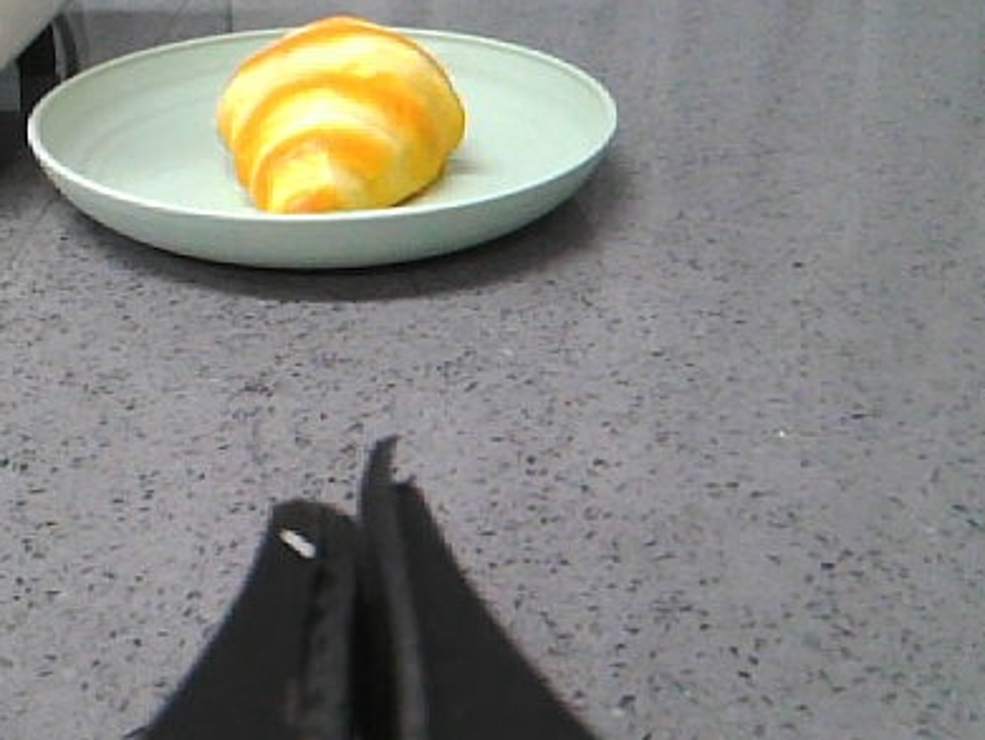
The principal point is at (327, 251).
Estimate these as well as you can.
Tell me the x, y, z offset in cm from the gripper's fingertips to the bread, along camera axes x right, y down, z forward.
(0.1, -7.3, 26.6)
